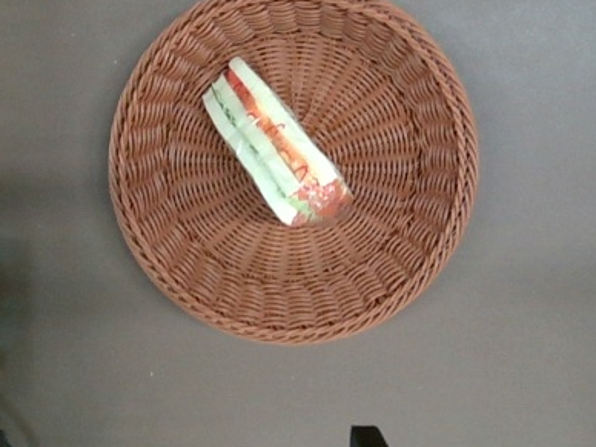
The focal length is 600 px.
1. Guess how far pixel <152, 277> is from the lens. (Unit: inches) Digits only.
19.5
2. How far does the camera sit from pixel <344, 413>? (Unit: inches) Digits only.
22.9
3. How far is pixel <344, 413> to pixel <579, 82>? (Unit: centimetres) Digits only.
37.0
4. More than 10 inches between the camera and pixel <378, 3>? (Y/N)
Y
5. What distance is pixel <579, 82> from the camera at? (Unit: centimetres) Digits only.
52.6
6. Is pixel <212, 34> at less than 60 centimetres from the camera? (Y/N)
Y
